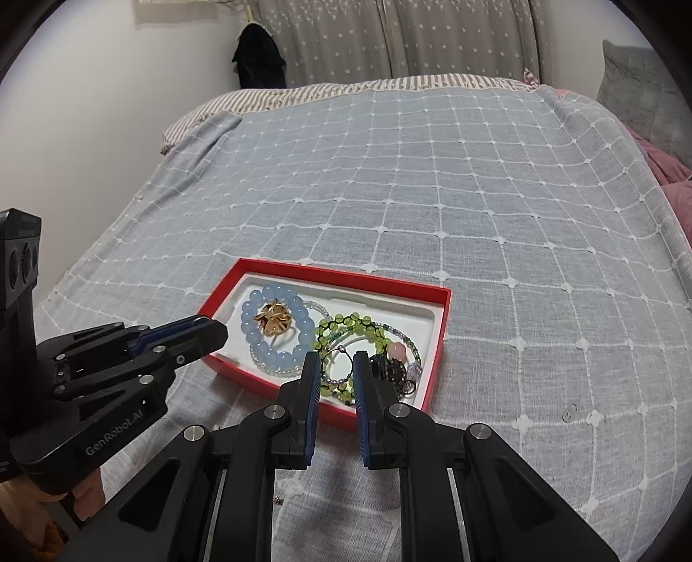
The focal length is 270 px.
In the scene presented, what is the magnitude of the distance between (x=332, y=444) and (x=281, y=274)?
0.141 metres

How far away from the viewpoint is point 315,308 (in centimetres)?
19.7

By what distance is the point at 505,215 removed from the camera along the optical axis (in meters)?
0.305

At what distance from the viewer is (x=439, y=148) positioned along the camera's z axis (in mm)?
477

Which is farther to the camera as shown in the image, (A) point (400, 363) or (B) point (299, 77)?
(B) point (299, 77)

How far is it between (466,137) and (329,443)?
617mm

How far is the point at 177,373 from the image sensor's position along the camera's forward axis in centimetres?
22.5

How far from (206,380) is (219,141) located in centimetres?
82.8

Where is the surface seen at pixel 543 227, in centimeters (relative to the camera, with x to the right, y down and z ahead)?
(28.1, -8.9, 27.3)

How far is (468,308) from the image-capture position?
0.723 feet

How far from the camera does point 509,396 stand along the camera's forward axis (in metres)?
0.157

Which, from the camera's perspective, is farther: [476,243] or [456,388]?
[476,243]

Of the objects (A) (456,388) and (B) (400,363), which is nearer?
(B) (400,363)

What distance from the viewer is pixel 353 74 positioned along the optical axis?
1.804 metres

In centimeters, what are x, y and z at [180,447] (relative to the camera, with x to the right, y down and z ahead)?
(-4.5, 4.4, 5.7)

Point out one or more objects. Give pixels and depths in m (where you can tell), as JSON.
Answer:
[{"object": "green bead bracelet", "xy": [346, 323]}, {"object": "red box", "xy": [439, 337], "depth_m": 0.155}, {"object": "blue bead bracelet", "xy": [259, 346]}, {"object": "silver beaded hoop", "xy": [338, 367]}, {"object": "dark charm", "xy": [391, 371], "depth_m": 0.149}]

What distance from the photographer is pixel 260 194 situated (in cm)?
46.9

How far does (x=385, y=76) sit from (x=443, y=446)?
2632 millimetres
